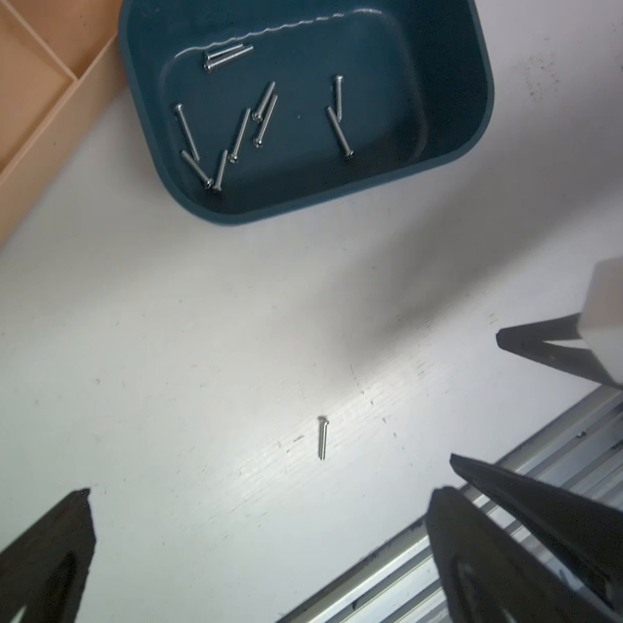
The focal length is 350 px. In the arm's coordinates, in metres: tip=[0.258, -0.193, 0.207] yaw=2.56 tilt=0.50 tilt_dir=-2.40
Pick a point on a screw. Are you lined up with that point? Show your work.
Screw: at (179, 109)
Where the gripper would land: (235, 377)
Gap right in the image ≈ -0.043 m
Gap up in the image ≈ 0.202 m
Image right, in the arm's axes = (cos(yaw), sin(yaw)) = (cos(2.56), sin(2.56)) = (-0.836, 0.549)
Image up, in the arm's axes = (-sin(yaw), cos(yaw)) = (-0.549, -0.836)
Move = gap right * image right + gap up * image up = -0.043 * (-0.836, 0.549) + 0.202 * (-0.549, -0.836) = (-0.075, -0.192) m
Goal = tip + move = (0.258, -0.193) + (-0.075, -0.192) = (0.183, -0.385) m
Length of the move = sqrt((-0.075)^2 + (-0.192)^2) = 0.206 m
Lined up (within 0.02 m)? 0.206 >= 0.02, so no
